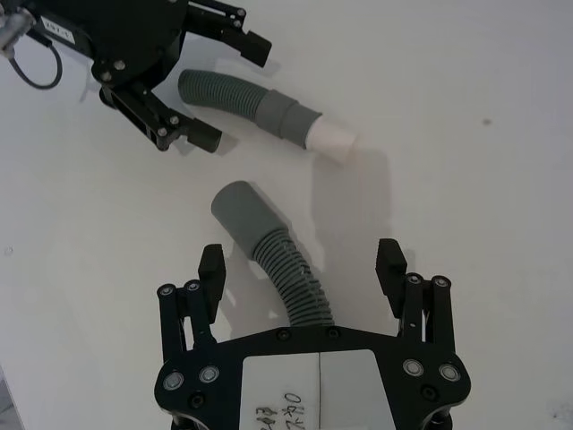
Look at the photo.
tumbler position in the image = Not in view.
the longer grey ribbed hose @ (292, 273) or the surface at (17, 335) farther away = The surface at (17, 335).
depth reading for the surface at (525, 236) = 179 millimetres.
